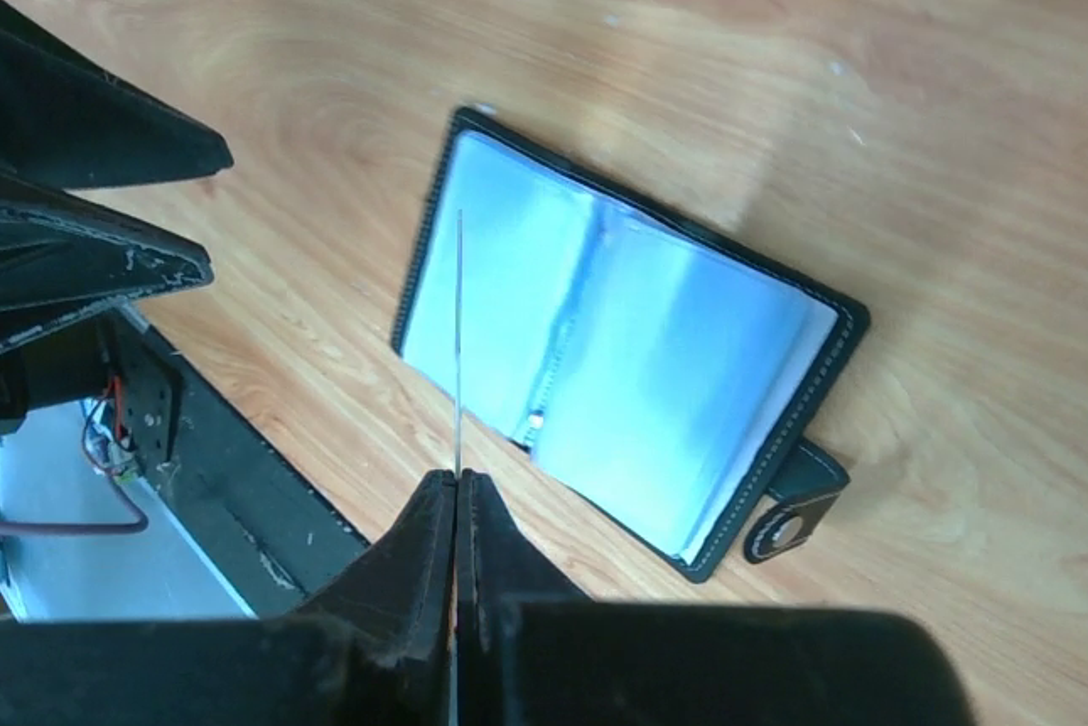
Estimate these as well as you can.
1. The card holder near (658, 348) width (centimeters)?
9.9cm.
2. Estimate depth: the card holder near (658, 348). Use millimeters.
223mm.
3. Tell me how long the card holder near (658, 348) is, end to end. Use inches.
6.6in.
